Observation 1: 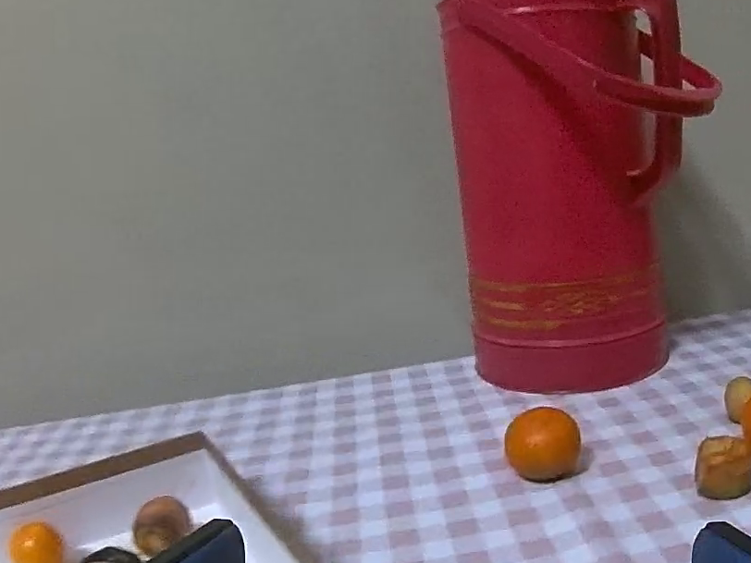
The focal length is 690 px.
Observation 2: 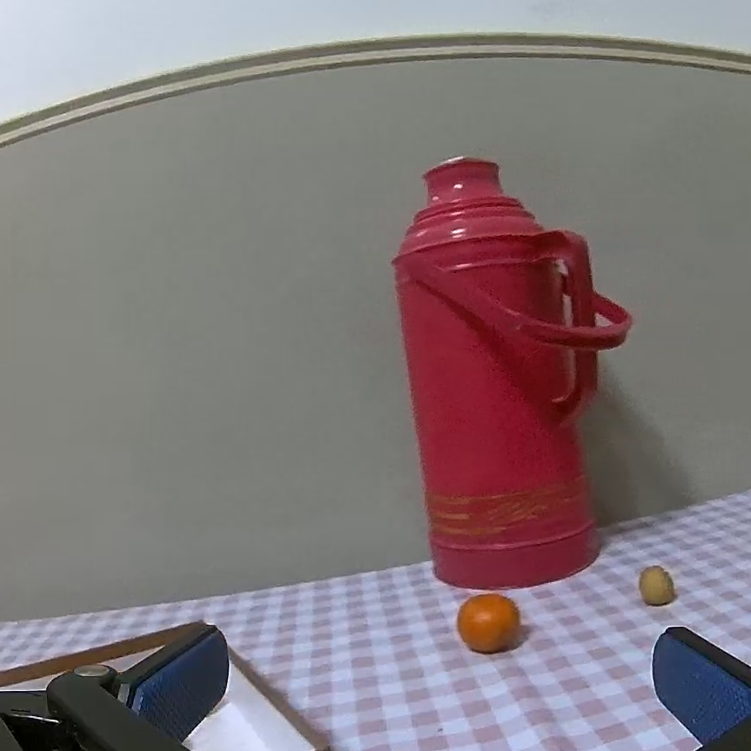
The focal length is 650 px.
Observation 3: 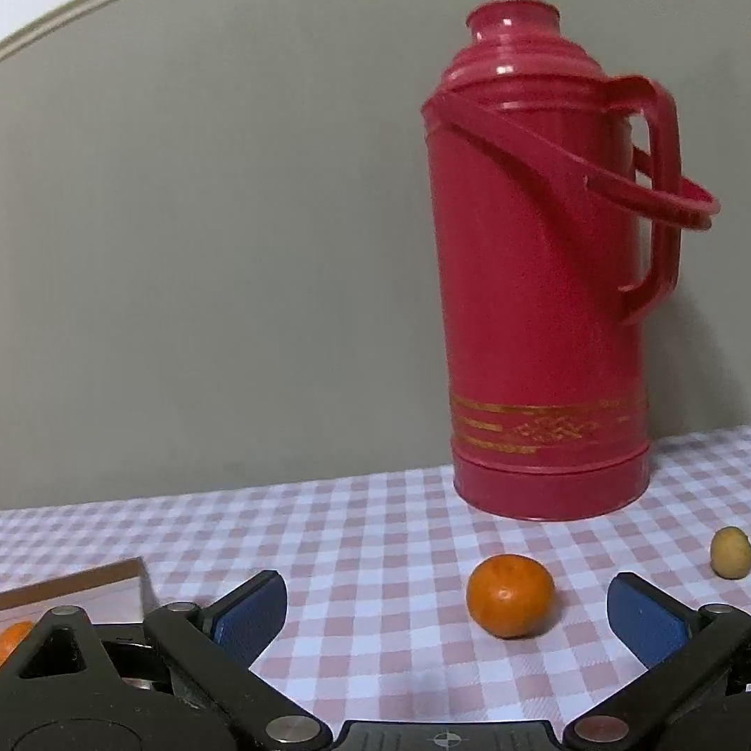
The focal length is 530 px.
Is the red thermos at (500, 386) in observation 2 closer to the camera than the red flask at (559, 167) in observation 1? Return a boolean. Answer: False
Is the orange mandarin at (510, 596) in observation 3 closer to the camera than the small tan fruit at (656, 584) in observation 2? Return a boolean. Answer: True
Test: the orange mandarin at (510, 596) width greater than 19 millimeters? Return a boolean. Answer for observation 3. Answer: True
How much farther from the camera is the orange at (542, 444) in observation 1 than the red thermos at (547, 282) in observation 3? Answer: 61 millimeters
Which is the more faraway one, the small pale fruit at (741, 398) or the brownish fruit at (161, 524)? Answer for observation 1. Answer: The small pale fruit
